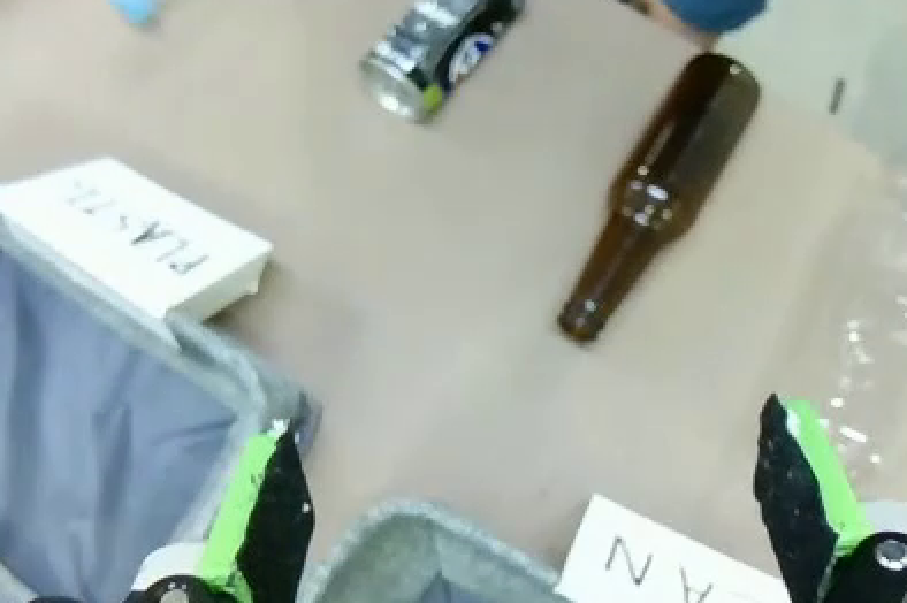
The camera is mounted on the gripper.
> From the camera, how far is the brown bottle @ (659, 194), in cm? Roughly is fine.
~46 centimeters
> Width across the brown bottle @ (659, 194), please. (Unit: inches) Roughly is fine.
~2 inches
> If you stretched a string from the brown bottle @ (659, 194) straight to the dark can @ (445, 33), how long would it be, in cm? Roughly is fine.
~16 centimeters
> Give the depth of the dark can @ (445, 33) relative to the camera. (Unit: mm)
~496 millimeters
